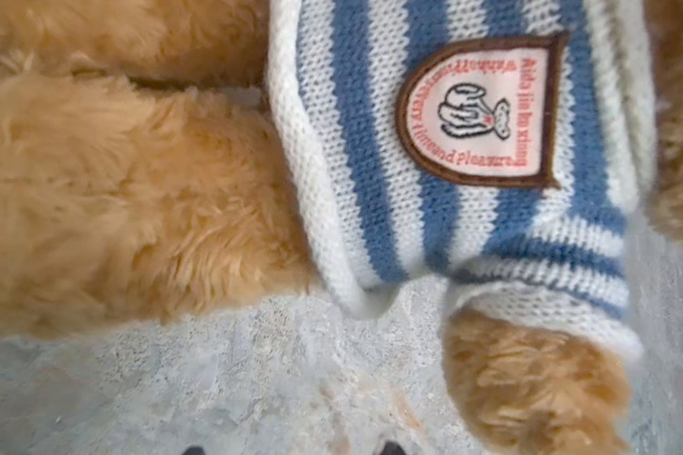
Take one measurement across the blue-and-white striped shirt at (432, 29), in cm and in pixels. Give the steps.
Physical size ≈ 7.7 cm
Edge pixels: (272, 23), (645, 39)
Apparent size = sqrt((645 - 272)^2 + (39 - 23)^2) = 373 px
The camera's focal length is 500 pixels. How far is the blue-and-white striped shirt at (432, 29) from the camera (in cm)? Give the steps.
Depth = focal length * physical size / apparent size = 500 * 7.7 / 373 = 10.3 cm
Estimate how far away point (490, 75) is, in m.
0.11
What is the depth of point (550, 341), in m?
0.10
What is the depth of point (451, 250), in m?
0.12
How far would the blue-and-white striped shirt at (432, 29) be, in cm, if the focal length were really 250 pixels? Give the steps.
Depth = focal length * physical size / apparent size = 250 * 7.7 / 373 = 5.2 cm
